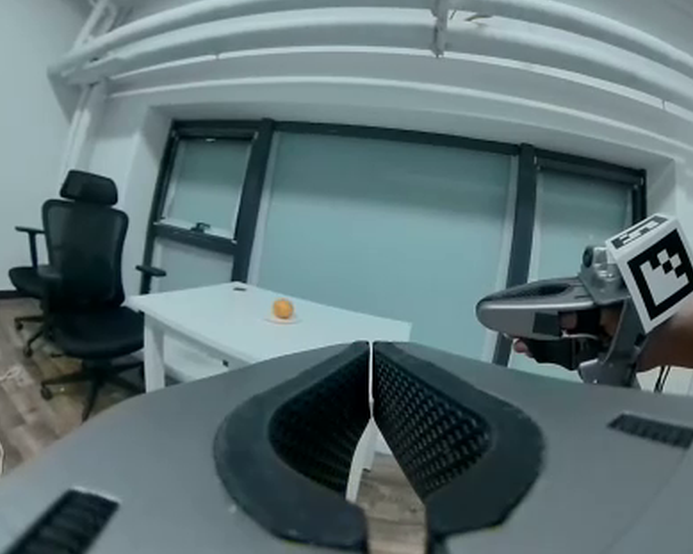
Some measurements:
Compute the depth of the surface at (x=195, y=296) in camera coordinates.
About 1060 millimetres.
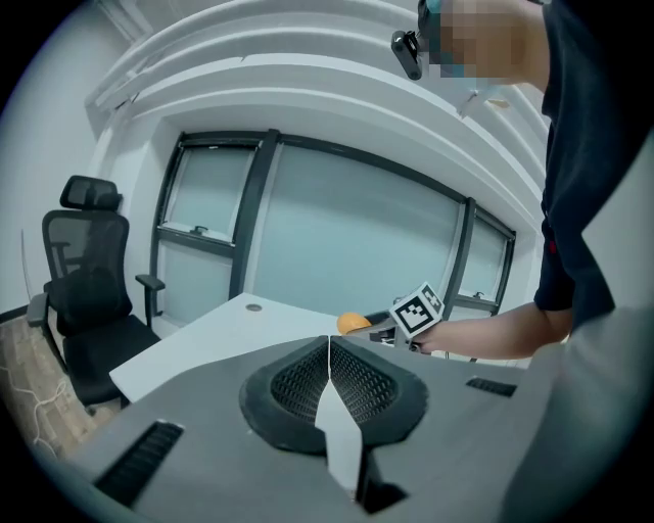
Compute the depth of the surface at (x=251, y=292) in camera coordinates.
About 1093 millimetres.
